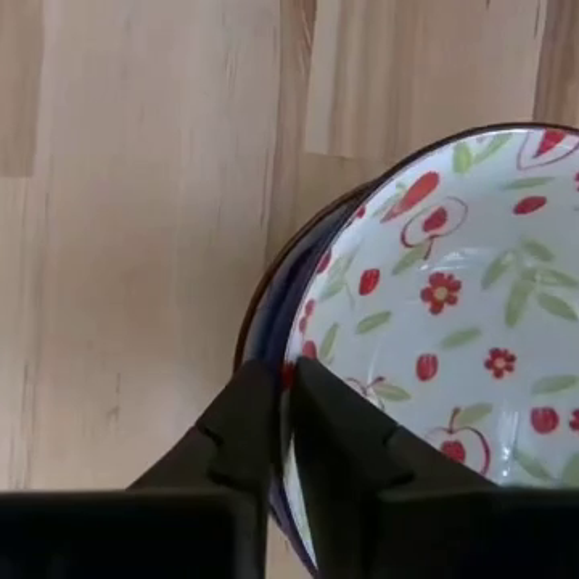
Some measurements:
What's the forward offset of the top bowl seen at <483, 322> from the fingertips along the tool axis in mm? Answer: 39 millimeters.
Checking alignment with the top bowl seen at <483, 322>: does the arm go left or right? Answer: Right.
